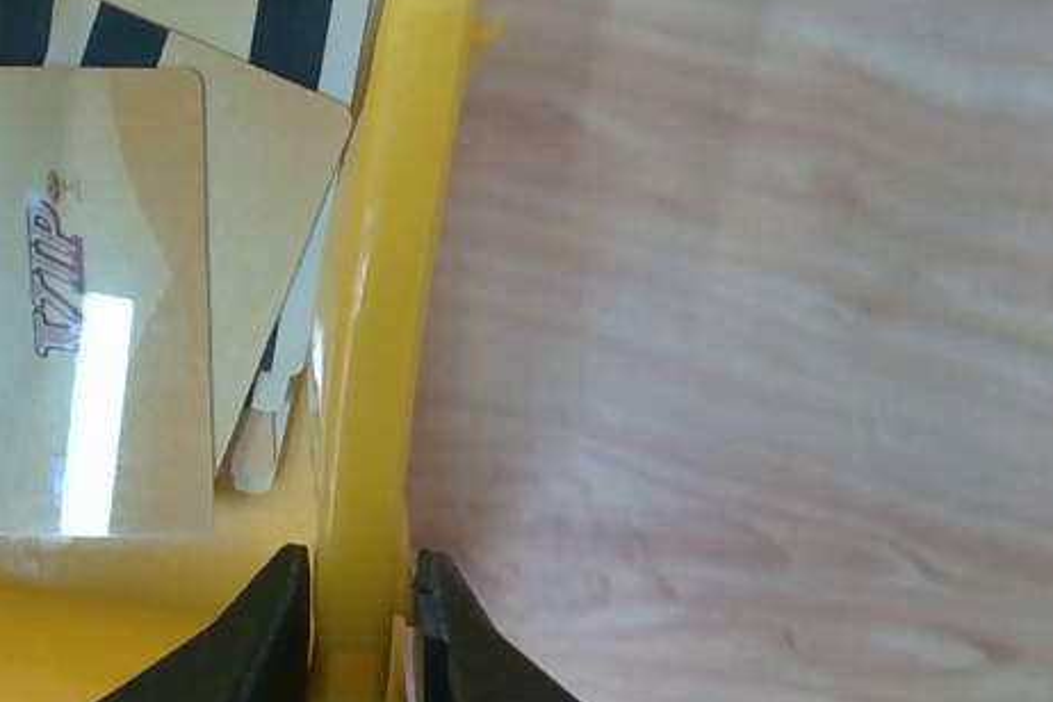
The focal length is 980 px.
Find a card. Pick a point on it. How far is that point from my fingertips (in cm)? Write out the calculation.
Where the fingertips would meet: at (366, 577), depth ~ 14.9 cm
Card: at (55, 156), depth ~ 17.4 cm
Forward = object depth - fingertip depth = 17.4 - 14.9 = 2.5 cm
Right of the fingertips ~ -5.6 cm
Down from the fingertips ~ -7.2 cm
Total distance = sqrt(forward**2 + right**2 + down**2) = sqrt(2.5**2 + (-5.6)**2 + (-7.2)**2) = 9.5 cm
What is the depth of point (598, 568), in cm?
20.6
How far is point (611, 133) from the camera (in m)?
0.18
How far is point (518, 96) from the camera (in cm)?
18.4
